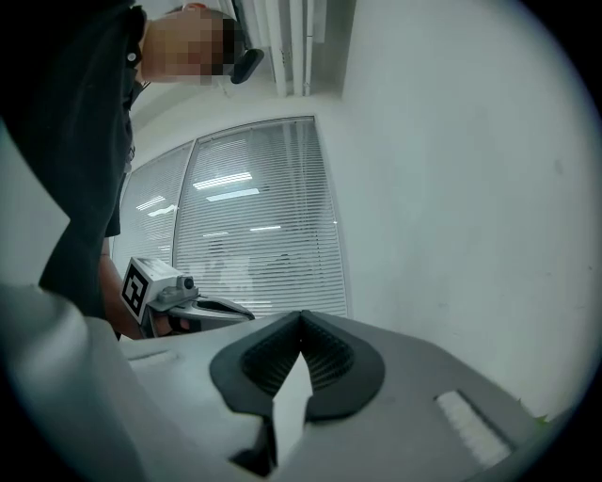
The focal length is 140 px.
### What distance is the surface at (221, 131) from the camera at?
1.048 m.

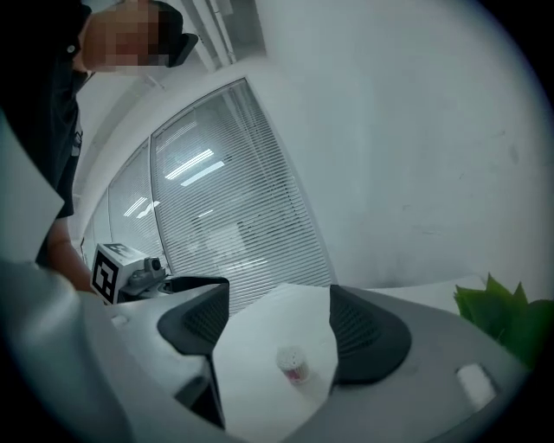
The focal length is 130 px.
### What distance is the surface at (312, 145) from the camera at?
0.728 m.

